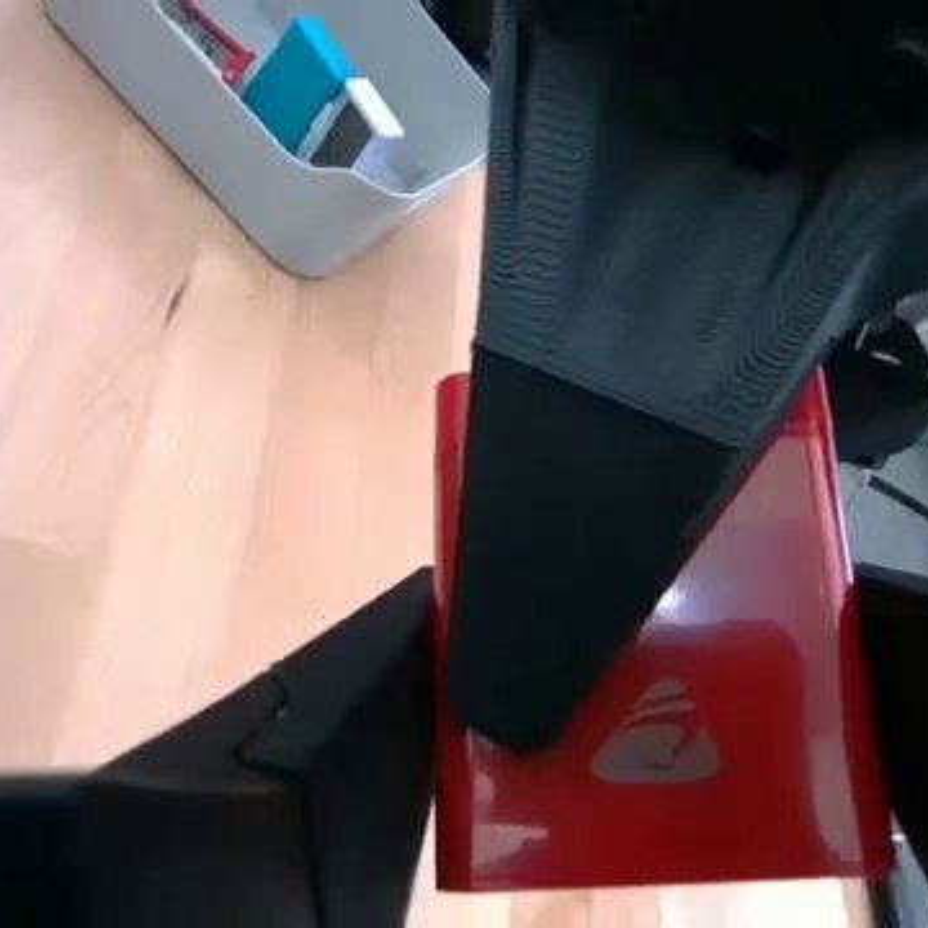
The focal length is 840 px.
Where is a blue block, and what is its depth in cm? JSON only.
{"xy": [300, 78], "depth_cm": 39.9}
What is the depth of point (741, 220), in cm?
7.3
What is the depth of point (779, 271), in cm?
7.1
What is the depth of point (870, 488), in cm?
289.6
